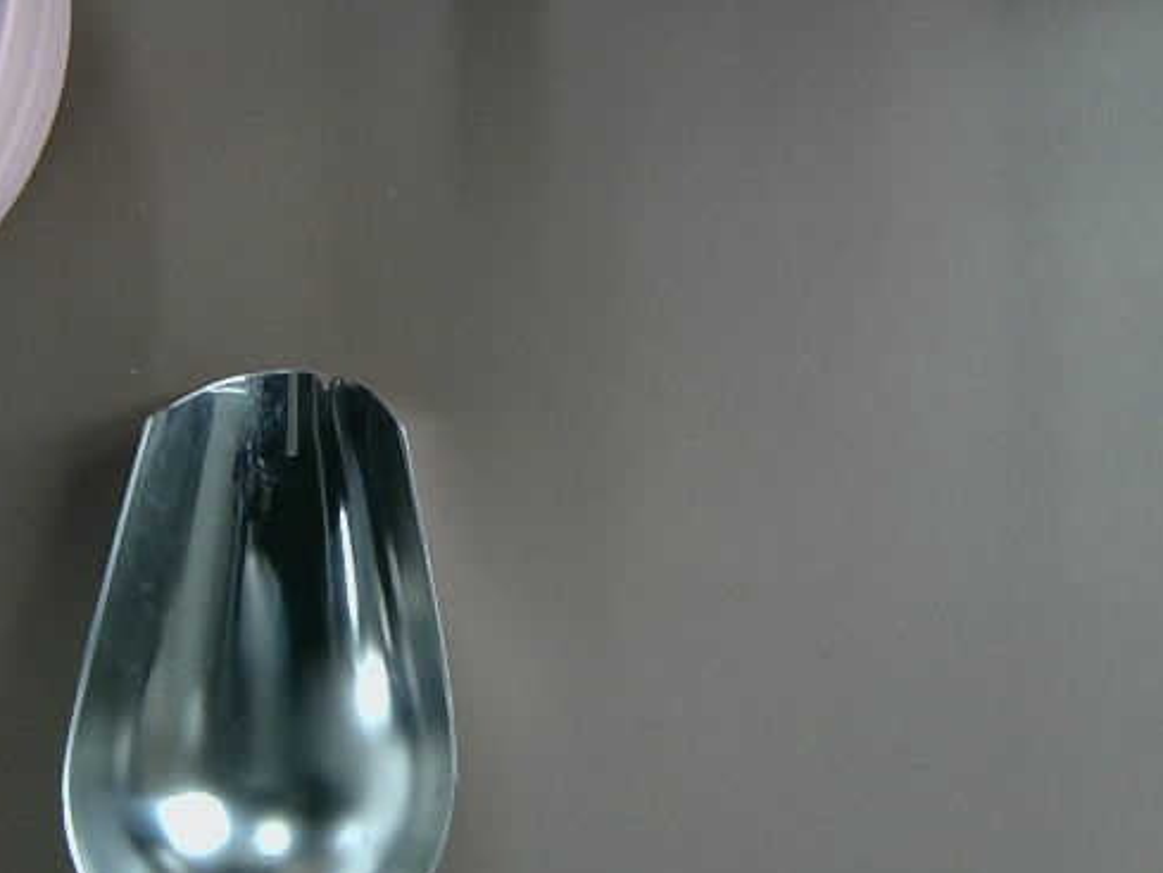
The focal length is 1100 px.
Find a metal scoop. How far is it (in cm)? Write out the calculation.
Location: (262, 733)
Edge pixels: (91, 629), (438, 629)
Size in the image = 438 - 91 = 347 px
Physical size ≈ 8.8 cm
Depth = focal length * physical size / size in the image = 1100 * 8.8 / 347 = 27.9 cm
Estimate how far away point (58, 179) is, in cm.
31.5
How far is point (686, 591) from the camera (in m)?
0.306
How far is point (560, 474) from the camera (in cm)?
30.8
